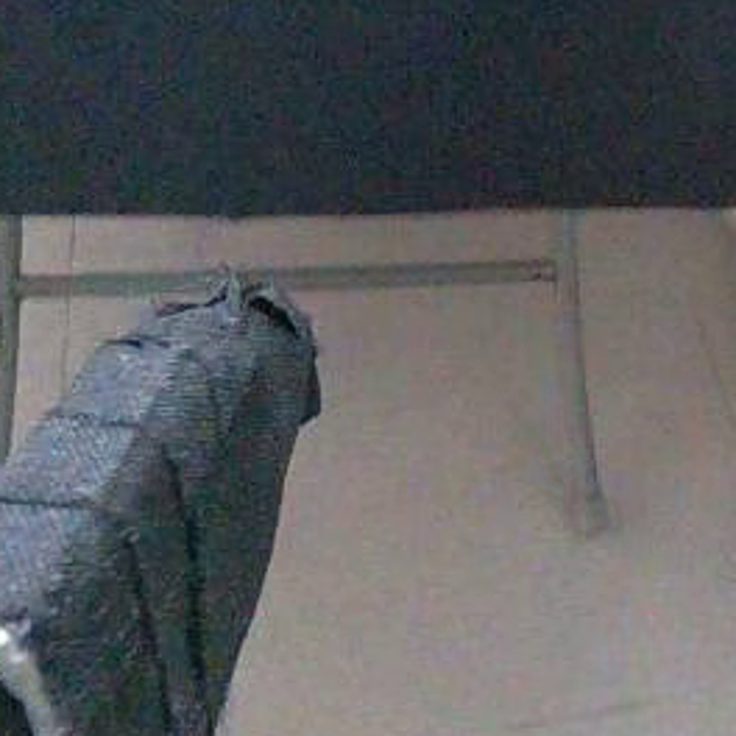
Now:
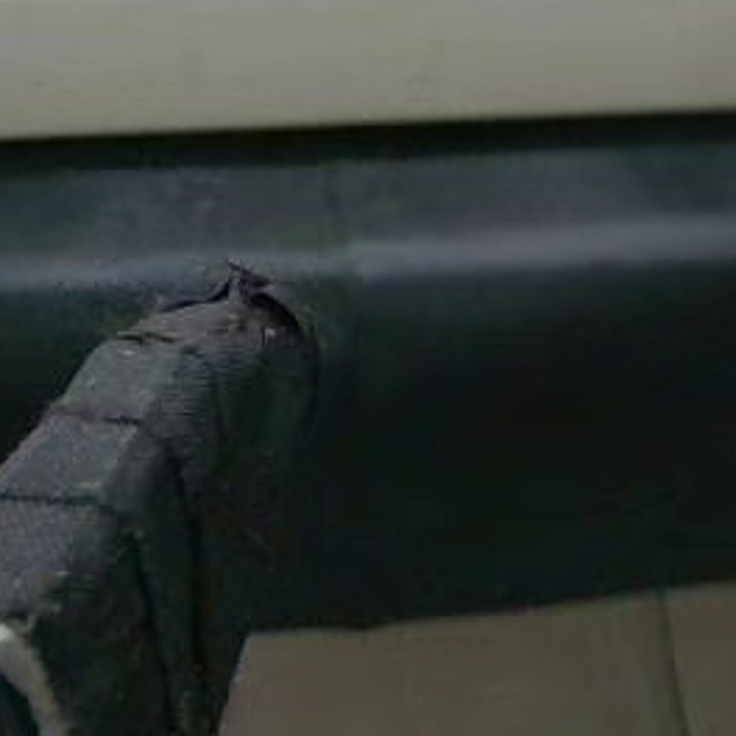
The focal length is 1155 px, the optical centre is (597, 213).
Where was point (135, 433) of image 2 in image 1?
on the gripper
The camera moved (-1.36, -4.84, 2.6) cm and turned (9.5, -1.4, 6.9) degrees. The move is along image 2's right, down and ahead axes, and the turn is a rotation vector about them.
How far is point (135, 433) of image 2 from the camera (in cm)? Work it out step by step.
Same point in image 1: it moves with the camera, so can't triangulate
Depth by eye: about 7.3 cm
